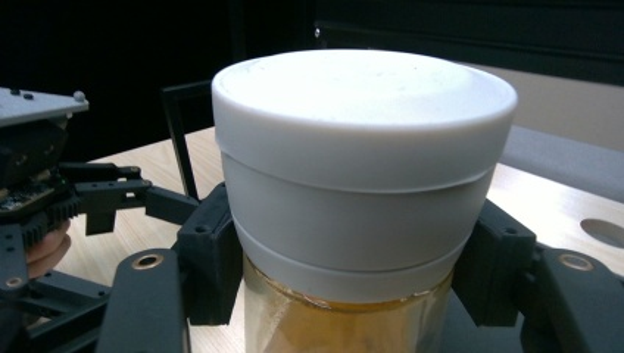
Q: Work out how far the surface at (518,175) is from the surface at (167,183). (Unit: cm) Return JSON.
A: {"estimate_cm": 46.7}
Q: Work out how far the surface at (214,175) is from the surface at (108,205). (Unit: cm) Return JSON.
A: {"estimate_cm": 21.0}
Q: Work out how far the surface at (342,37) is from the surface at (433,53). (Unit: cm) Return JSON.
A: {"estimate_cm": 10.2}
